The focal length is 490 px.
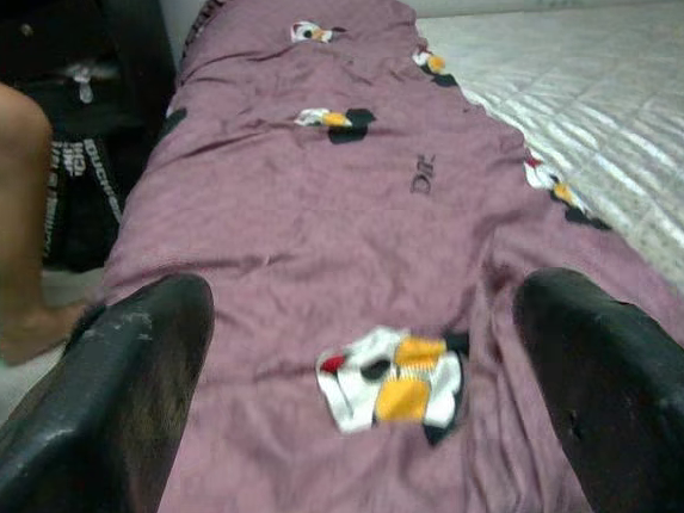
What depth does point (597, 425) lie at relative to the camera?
73 millimetres

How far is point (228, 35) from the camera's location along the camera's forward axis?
1031mm

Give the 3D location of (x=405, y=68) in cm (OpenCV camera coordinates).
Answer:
(11.4, -33.8, 88.4)

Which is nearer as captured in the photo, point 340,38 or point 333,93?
point 333,93

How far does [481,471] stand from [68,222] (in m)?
1.068

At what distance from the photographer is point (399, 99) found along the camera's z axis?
790mm

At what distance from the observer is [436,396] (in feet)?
1.035

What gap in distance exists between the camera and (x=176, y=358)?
8.0 cm

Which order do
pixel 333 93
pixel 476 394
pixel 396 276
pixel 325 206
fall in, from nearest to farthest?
pixel 476 394, pixel 396 276, pixel 325 206, pixel 333 93

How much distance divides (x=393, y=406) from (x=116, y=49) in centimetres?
97.8

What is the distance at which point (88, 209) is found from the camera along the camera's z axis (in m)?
1.055

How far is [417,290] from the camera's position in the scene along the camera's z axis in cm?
40.7

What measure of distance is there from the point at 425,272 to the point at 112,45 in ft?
2.914

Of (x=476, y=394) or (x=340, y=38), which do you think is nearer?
(x=476, y=394)

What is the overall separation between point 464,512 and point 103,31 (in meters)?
1.075

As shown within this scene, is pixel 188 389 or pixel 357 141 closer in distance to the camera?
pixel 188 389

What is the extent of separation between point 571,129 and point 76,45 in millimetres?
934

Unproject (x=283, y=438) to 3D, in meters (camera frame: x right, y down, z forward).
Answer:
(-0.036, 0.111, 0.293)

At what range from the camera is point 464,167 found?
581 millimetres

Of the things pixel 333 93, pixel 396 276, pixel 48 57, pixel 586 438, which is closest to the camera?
pixel 586 438

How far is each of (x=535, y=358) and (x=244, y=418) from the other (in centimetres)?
25.1

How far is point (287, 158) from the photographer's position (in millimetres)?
647

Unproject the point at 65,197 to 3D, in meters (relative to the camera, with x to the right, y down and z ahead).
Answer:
(-0.587, -0.125, 1.026)
